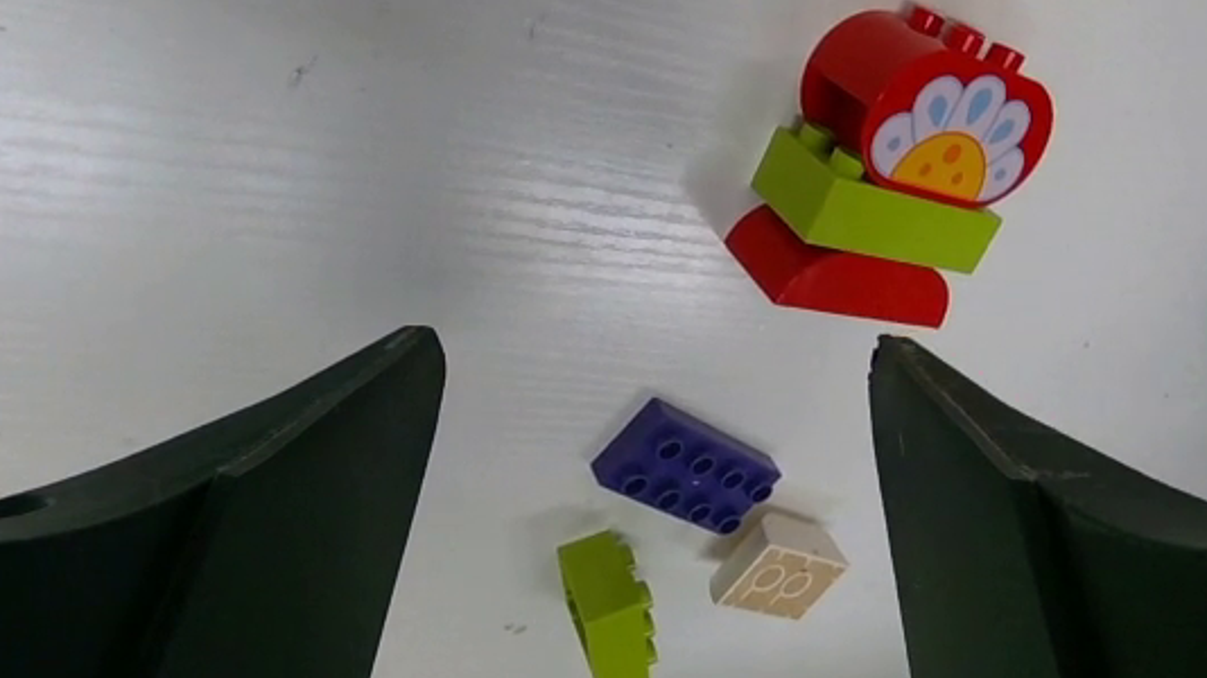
(1) I need the width of the purple brick at pixel (x=686, y=468). (Unit: centimeters)
Solution: Maybe 3.3 cm.
(2) Does the width of the beige brick at pixel (x=776, y=561) exceed 2.9 cm?
Solution: Yes.
(3) How far are the green brick at pixel (x=609, y=609) and the beige brick at pixel (x=776, y=561) from each other in centimeters?
Solution: I get 6.8 cm.
